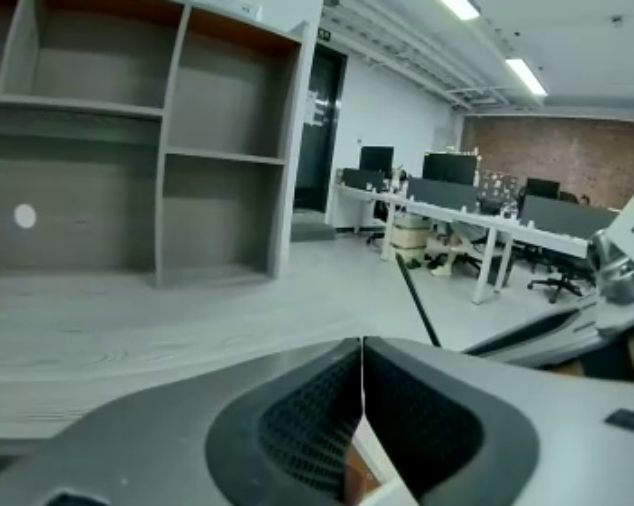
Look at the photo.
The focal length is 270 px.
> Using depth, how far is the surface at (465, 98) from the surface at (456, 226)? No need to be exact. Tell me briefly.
Best guess: 3.2m.
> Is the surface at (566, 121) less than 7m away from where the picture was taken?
Yes.
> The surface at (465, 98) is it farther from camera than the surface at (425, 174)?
Yes.
